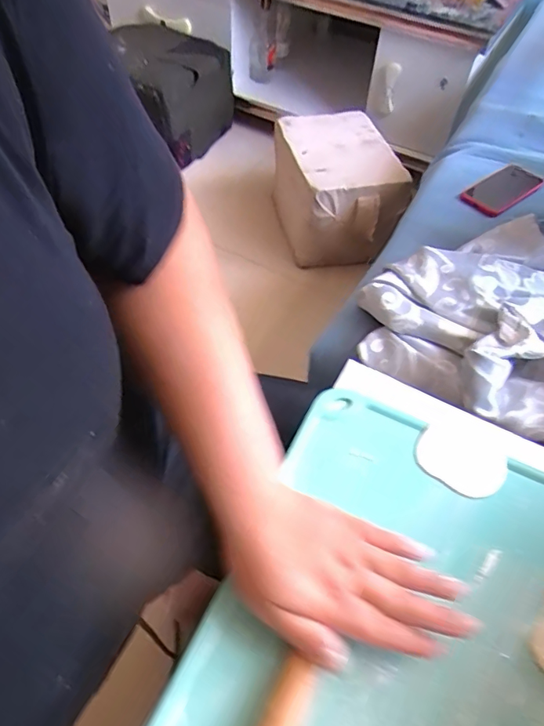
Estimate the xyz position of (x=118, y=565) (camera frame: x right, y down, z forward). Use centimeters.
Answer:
(-9.0, 12.0, 29.1)

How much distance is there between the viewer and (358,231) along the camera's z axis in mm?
1249

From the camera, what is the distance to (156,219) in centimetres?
29.4

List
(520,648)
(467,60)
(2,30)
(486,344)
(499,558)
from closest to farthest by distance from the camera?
1. (2,30)
2. (520,648)
3. (499,558)
4. (486,344)
5. (467,60)

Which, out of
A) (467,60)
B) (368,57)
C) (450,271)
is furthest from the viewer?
(368,57)

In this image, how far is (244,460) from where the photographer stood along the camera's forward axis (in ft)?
1.025

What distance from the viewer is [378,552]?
323mm

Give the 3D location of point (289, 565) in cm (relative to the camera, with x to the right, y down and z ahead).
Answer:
(1.1, 12.2, 29.8)

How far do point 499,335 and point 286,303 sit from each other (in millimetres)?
751

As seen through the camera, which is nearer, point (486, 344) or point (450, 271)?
point (486, 344)

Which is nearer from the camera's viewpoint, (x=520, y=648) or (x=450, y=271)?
(x=520, y=648)

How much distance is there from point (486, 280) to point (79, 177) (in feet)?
1.844

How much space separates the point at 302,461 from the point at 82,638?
192 millimetres

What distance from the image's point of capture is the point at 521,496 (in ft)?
1.270

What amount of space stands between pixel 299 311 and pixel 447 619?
998 millimetres

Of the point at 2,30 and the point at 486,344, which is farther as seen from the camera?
the point at 486,344

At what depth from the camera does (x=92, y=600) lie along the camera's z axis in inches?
11.03

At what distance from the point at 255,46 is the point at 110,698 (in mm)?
1813

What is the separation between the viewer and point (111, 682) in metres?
0.740

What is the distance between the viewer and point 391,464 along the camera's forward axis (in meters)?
0.395

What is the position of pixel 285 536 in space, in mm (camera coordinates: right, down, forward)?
(9, 108, 306)

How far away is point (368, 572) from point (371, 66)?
160.0 centimetres

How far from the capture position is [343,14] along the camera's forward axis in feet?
4.661
